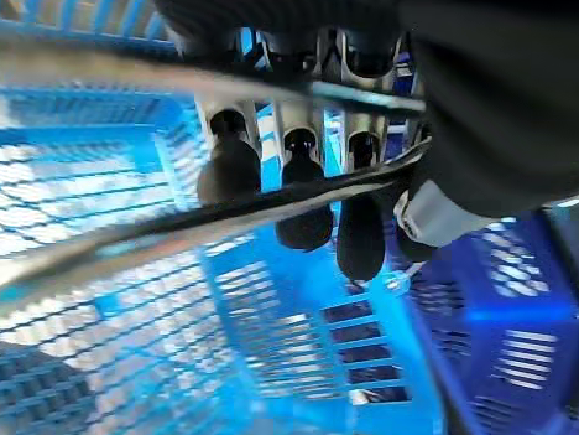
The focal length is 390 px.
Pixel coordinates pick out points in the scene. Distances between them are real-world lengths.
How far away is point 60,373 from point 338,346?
0.22 metres

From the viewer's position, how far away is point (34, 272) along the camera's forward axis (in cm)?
6.2

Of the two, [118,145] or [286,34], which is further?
[118,145]

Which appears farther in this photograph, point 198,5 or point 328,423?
point 328,423

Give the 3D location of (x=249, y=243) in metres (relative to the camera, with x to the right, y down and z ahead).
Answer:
(-0.039, 0.026, 0.377)

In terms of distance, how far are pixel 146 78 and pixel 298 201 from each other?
0.144 ft

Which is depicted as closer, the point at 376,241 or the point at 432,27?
the point at 432,27

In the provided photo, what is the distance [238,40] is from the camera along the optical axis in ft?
0.32

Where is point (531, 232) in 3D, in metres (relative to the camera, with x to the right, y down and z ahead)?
(0.367, 0.023, 0.578)

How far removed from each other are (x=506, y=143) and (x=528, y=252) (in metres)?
0.62

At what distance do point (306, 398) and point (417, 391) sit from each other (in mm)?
116

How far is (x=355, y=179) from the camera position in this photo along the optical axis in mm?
110

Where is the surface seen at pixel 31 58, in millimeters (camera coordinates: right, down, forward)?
(-60, -37, 95)

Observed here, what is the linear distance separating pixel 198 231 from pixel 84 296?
29.4 centimetres

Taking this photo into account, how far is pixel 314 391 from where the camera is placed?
36.2 centimetres

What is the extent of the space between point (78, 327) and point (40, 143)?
16.0 centimetres

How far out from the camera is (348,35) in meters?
0.11

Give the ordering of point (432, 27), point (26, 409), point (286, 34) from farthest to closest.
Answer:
point (26, 409)
point (286, 34)
point (432, 27)

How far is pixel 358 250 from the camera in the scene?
5.16 inches

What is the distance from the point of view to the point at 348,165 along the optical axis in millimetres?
141

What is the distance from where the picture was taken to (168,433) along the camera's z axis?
32.7 centimetres

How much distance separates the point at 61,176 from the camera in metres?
0.35

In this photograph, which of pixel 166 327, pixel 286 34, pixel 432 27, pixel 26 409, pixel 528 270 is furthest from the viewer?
pixel 528 270
